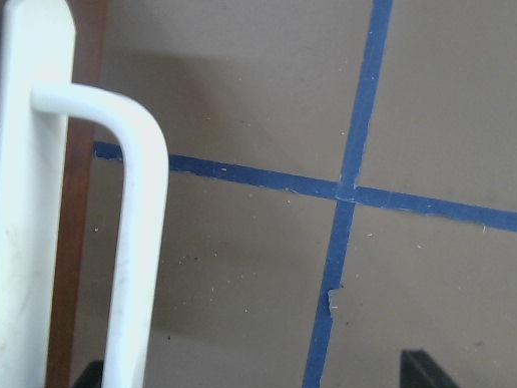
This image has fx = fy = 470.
Is the white handle seen at (36,94) positioned to the left or right of the gripper in this frame?
Going by the photo, left.
wrist cam: the white handle seen at (36,94) above or below the jaws' center line, how far
(Unit: centimeters)
Moving 8.7 cm up aligns it.
Depth reading at the white handle seen at (36,94)? (Unit: centimeters)
Its depth is about 11.6 cm.
